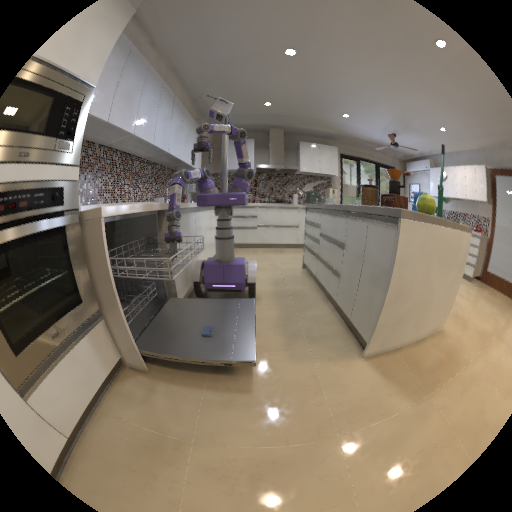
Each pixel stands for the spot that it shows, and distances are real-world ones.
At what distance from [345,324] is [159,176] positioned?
2673 mm

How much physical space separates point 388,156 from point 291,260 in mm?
4171

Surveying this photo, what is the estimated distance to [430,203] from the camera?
26.89 inches

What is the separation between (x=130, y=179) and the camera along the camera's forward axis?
1434 mm

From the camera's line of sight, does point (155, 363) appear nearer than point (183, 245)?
Yes

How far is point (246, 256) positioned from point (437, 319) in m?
2.692

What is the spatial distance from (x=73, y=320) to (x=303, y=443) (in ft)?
3.451

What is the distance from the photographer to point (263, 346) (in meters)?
1.033

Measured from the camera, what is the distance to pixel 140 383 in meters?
0.647

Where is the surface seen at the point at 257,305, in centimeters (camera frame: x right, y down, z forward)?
(1.3, 42.6, 151.9)

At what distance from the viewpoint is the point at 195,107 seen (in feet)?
6.839

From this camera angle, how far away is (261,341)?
1079 millimetres

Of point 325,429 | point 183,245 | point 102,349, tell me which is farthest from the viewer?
point 183,245

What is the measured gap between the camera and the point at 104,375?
0.533 meters

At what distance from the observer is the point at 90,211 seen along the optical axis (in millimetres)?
497

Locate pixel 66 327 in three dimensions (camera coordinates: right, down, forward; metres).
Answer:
(-0.750, 0.283, 0.390)

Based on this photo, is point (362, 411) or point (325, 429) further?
point (362, 411)

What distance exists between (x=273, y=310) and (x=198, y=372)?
2.637 ft

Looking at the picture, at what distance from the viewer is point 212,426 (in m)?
0.503

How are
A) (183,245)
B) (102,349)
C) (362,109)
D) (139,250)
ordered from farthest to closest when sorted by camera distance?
(362,109) > (183,245) > (139,250) > (102,349)

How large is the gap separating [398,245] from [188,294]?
5.526ft

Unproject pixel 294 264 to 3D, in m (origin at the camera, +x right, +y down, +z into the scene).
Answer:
(0.560, 0.124, 2.592)

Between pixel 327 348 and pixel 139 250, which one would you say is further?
pixel 139 250
